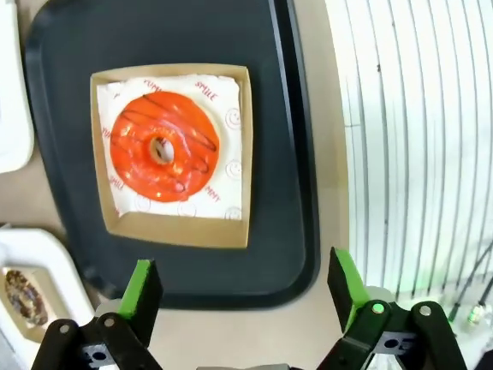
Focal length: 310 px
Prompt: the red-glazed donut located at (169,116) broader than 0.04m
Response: Yes

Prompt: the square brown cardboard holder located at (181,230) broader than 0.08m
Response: Yes

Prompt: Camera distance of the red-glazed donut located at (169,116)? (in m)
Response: Looks like 0.23m.

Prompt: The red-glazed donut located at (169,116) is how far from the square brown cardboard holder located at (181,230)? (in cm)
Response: Best guess: 10cm.

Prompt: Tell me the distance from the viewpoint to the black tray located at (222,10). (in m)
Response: Close to 0.23m.

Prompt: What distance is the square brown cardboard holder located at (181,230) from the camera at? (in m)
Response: Its depth is about 0.27m.

